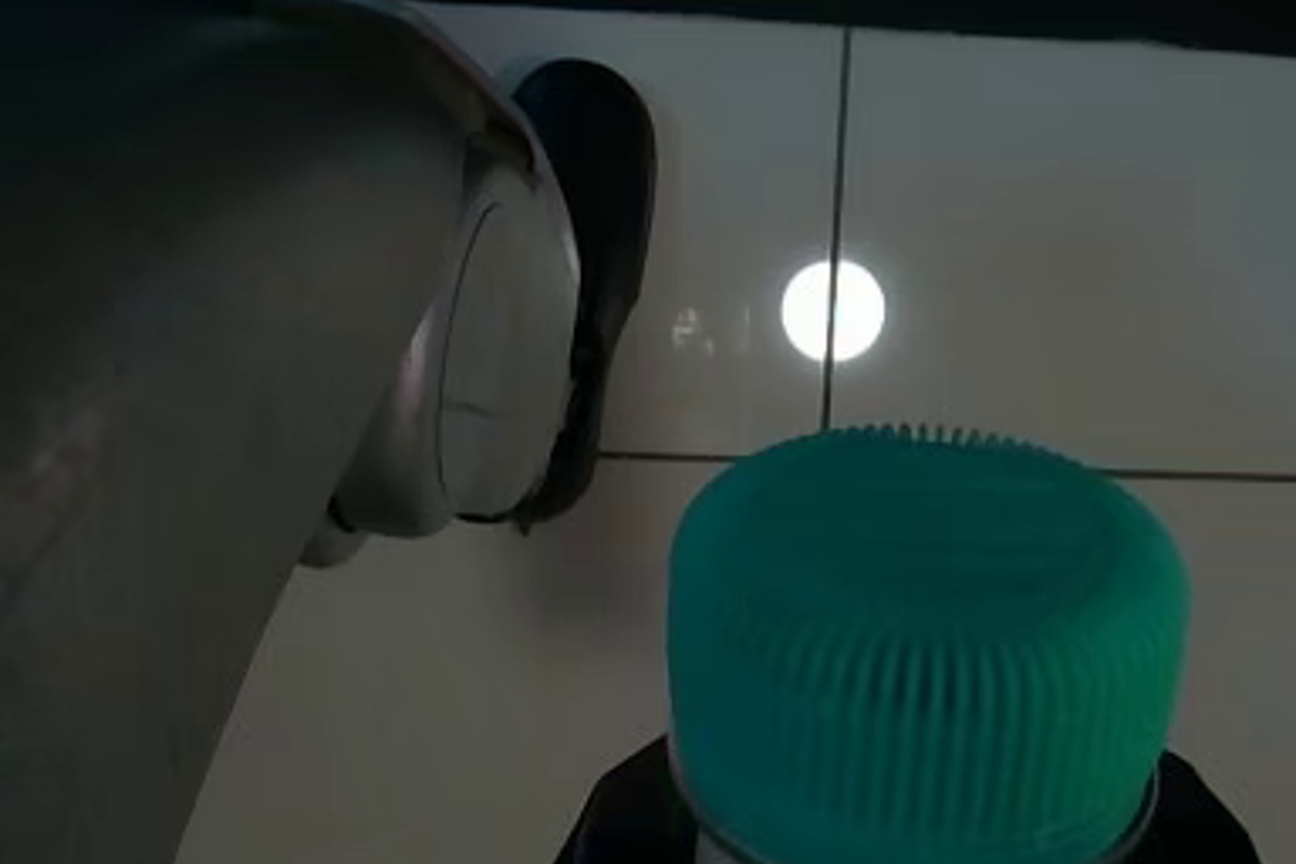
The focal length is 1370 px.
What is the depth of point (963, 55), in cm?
55.1
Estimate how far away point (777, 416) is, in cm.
58.7
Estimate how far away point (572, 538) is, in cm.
58.1
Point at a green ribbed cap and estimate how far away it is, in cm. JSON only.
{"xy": [923, 629], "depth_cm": 6.8}
